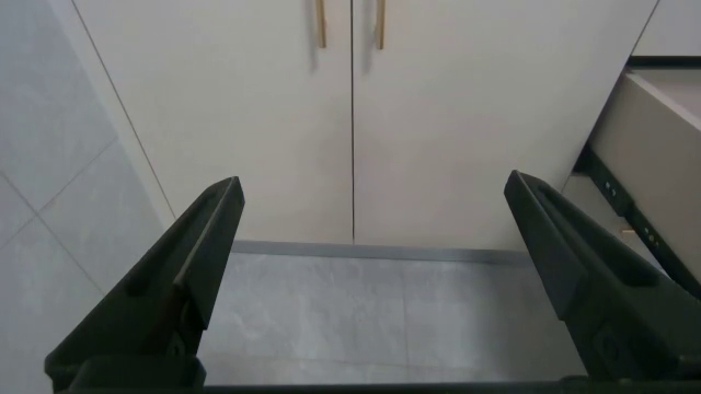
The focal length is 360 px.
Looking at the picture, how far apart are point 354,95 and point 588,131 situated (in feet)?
1.312

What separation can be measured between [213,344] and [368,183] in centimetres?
49.8

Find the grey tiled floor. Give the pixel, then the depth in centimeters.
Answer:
[383, 296], 88.1 centimeters

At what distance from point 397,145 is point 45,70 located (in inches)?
21.36

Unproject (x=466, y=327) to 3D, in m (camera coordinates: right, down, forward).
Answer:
(0.269, 0.289, 0.810)

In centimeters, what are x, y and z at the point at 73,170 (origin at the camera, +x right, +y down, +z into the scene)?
(-43.5, -4.9, 56.3)

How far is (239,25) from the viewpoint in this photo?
0.510m

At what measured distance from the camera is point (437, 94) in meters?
0.568

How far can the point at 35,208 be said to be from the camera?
1.640 ft

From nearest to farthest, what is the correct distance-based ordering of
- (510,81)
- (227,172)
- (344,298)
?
(510,81)
(227,172)
(344,298)

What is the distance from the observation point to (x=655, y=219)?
1.590 feet

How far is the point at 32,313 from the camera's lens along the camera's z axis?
0.501 metres

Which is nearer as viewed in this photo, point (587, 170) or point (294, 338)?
point (587, 170)

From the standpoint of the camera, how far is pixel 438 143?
0.634 m

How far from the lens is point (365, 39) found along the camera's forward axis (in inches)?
20.28

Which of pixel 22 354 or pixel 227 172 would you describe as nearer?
pixel 22 354

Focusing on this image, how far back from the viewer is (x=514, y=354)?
76.1 centimetres

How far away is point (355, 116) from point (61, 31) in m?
0.457
